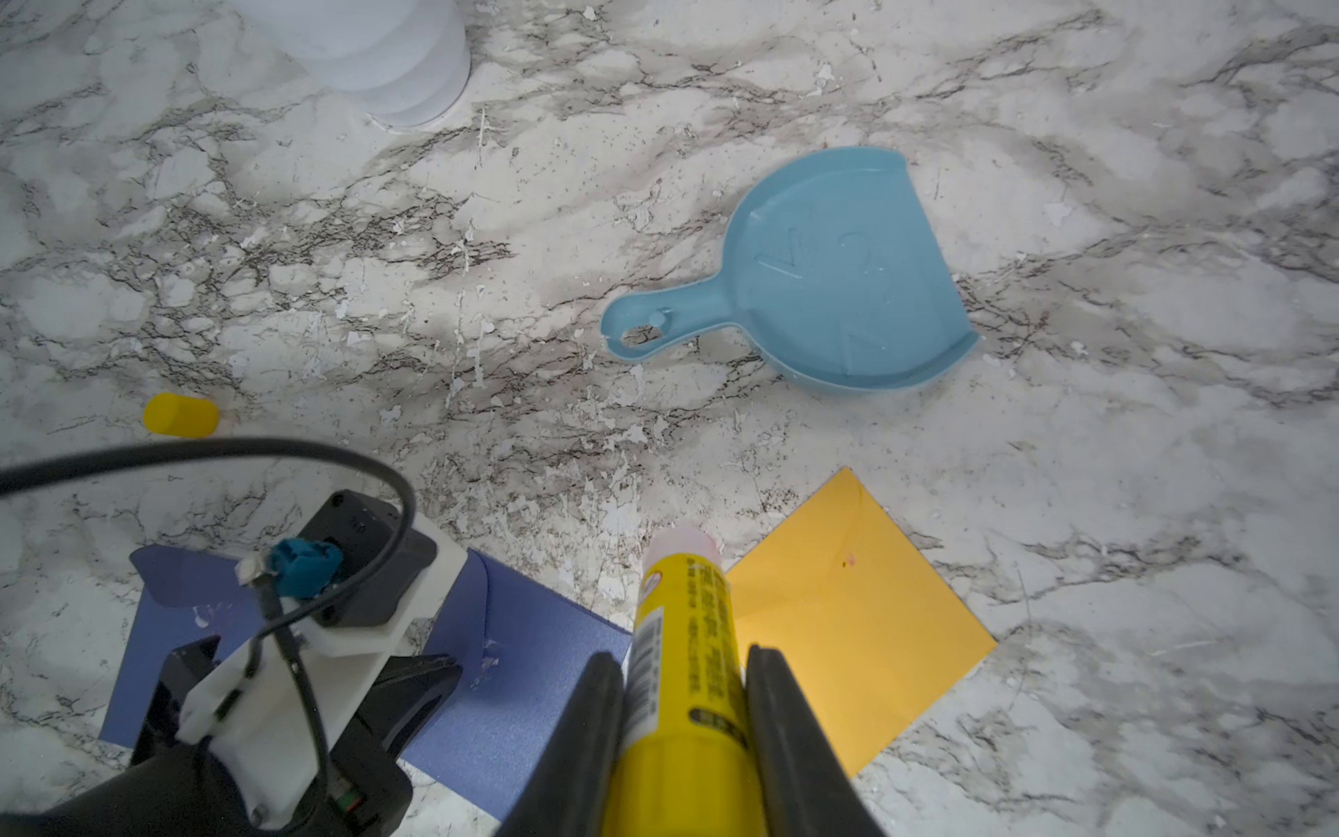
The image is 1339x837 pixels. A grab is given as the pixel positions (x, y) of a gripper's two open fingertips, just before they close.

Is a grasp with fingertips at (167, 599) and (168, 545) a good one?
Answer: No

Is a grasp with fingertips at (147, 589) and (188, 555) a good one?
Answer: Yes

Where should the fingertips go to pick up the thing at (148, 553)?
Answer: [[138, 601], [200, 549]]

